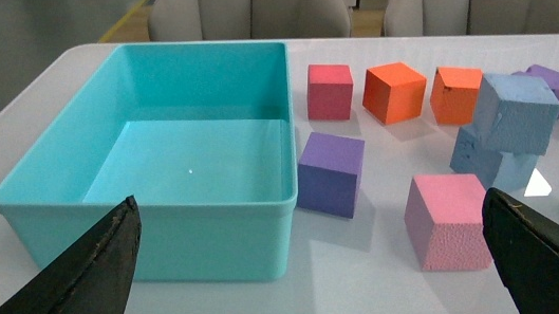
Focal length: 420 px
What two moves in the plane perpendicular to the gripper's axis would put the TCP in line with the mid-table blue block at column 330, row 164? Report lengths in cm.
It's 5.9cm to the right and 18.7cm down.
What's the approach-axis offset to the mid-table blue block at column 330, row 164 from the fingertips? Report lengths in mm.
Around 250mm forward.
